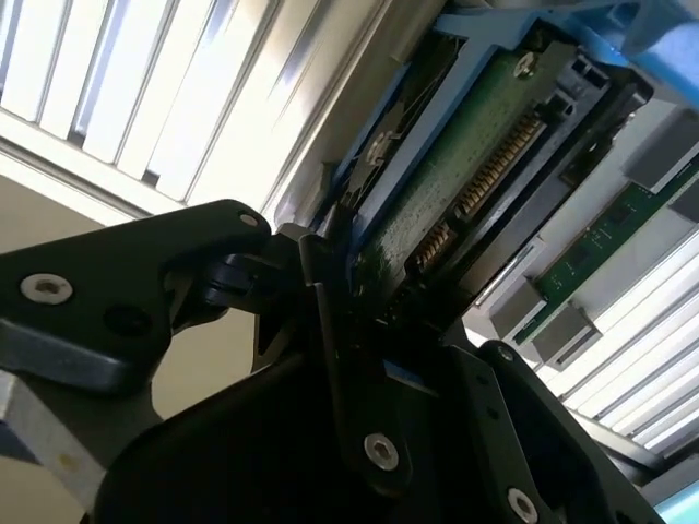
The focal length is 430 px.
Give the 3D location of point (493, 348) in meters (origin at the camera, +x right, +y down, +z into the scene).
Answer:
(0.038, 0.023, 0.114)

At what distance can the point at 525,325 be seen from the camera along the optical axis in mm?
252

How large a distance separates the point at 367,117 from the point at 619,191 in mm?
140

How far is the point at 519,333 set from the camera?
256mm

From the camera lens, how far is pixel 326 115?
0.22 meters

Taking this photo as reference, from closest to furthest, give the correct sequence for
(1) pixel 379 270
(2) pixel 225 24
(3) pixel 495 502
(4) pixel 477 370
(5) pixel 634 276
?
(3) pixel 495 502
(4) pixel 477 370
(1) pixel 379 270
(2) pixel 225 24
(5) pixel 634 276

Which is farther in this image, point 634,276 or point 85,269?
point 634,276

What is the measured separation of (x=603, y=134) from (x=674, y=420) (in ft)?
1.17

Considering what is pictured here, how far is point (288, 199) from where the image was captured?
9.33 inches

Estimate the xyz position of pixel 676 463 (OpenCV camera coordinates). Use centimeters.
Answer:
(26.8, 16.6, 34.9)

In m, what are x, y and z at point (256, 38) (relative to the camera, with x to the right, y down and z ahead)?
(-0.043, -0.104, 0.202)

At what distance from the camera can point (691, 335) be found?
289 millimetres

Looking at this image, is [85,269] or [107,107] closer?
[85,269]

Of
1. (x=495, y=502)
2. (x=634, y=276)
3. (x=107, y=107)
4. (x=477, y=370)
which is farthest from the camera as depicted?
(x=634, y=276)

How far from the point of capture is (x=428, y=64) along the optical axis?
155 mm

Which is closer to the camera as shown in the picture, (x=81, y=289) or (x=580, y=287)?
(x=81, y=289)

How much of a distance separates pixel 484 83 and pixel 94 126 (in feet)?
0.67

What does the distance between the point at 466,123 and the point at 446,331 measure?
5.3cm

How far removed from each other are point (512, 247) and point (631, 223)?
166 millimetres

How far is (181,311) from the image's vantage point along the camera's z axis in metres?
0.10

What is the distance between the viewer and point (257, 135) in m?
0.23

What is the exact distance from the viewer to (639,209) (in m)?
0.22

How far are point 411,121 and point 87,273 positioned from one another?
10.6cm
